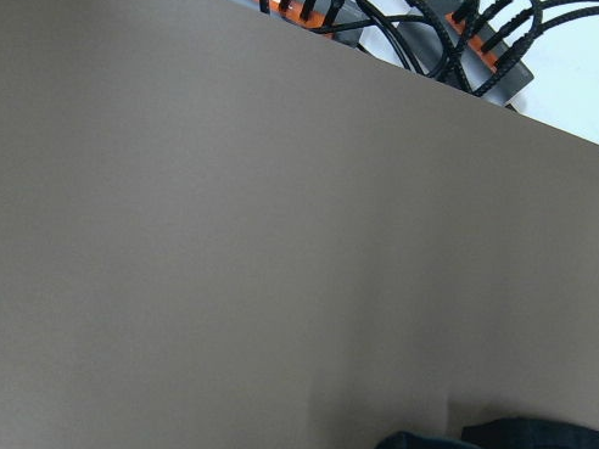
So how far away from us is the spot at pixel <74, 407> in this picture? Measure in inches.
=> ~9.2 inches
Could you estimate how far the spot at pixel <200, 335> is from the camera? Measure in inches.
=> ~10.1 inches
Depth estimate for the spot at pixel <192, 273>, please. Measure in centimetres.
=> ~26.5 centimetres
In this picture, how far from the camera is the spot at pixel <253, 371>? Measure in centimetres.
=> ~25.8 centimetres
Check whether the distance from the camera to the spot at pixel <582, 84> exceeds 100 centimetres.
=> no
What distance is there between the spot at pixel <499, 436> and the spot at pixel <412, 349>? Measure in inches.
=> ~2.4 inches
